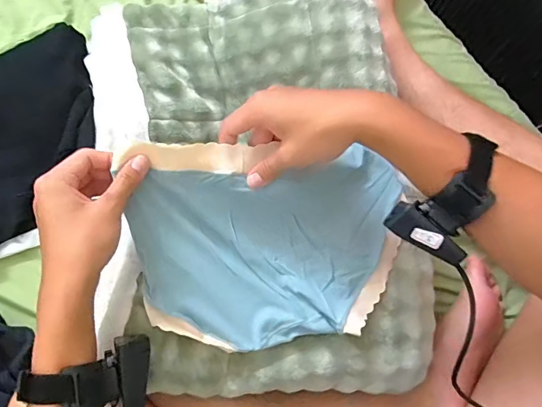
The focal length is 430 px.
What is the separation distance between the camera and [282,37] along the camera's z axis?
530 mm

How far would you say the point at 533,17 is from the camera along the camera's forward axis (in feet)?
2.533

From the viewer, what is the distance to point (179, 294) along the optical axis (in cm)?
44.8

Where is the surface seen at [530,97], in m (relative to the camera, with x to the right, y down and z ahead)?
(0.506, -0.207, 0.868)

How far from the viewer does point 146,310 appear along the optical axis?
0.436m

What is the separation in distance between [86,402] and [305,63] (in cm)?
42.5

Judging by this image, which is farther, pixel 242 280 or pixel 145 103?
pixel 145 103

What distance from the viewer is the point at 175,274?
44.7 cm

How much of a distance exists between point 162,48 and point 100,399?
1.337 ft

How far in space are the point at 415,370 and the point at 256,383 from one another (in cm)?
19.0

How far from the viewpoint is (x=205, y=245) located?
462 millimetres

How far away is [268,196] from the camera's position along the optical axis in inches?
19.53

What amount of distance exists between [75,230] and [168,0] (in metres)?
0.535

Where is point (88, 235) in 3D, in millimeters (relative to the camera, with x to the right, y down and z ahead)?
(-157, 27, 366)

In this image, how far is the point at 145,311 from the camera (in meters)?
0.438

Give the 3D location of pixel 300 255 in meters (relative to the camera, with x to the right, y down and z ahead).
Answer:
(0.033, 0.059, 0.498)

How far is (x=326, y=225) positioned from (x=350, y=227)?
2.9 cm

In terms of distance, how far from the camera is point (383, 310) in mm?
499

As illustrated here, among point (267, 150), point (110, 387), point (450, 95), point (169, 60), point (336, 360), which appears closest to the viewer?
point (110, 387)

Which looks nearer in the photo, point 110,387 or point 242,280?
point 110,387

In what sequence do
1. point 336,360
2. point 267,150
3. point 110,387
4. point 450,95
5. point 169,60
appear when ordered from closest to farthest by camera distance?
point 110,387 → point 267,150 → point 336,360 → point 169,60 → point 450,95

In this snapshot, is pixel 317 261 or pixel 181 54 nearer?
pixel 317 261

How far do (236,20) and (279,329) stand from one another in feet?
1.243
